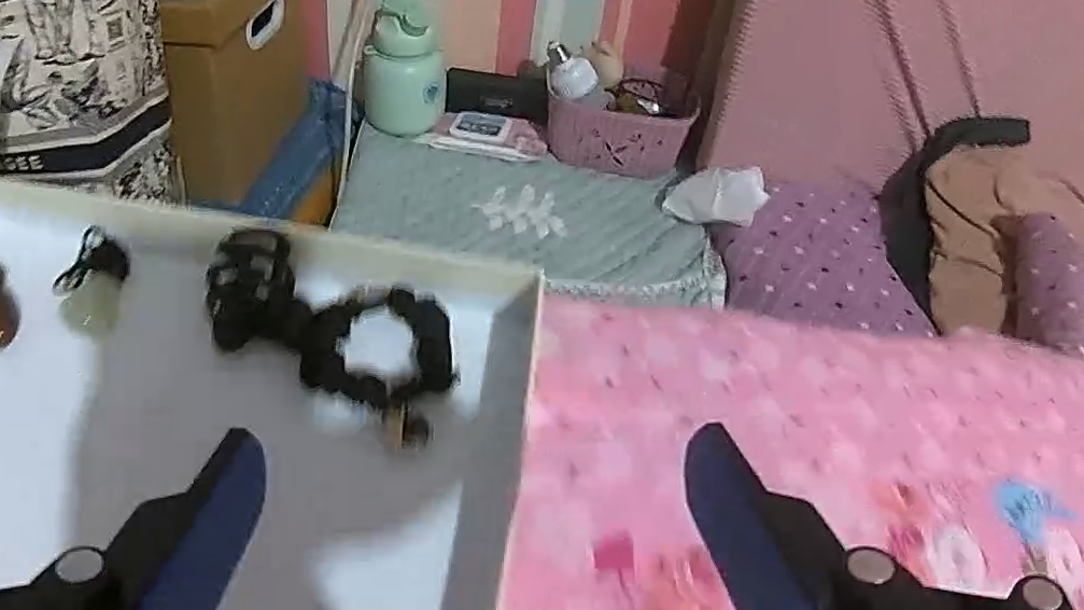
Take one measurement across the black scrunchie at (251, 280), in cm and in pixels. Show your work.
Real span ≈ 11.0 cm
Opposite edges: (207, 272), (451, 387)
Span in pixels = √((451 − 207)² + (387 − 272)²) = 270 px
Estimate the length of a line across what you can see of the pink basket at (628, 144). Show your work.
Real span ≈ 18.7 cm
Opposite edges: (548, 120), (692, 126)
Span in pixels = √((692 − 548)² + (126 − 120)²) = 144 px
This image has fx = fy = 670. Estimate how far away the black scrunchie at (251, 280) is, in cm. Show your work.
Depth = focal length × real span / span in pixels = 670 × 11.0 / 270 = 27.3 cm
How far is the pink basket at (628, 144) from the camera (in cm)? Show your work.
Depth = focal length × real span / span in pixels = 670 × 18.7 / 144 = 87.0 cm
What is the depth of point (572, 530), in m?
0.230
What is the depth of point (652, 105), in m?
0.849
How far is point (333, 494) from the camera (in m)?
0.235
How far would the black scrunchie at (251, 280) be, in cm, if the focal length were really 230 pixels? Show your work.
Depth = focal length × real span / span in pixels = 230 × 11.0 / 270 = 9.4 cm
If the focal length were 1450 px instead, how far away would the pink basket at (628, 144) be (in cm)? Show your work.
Depth = focal length × real span / span in pixels = 1450 × 18.7 / 144 = 188.3 cm
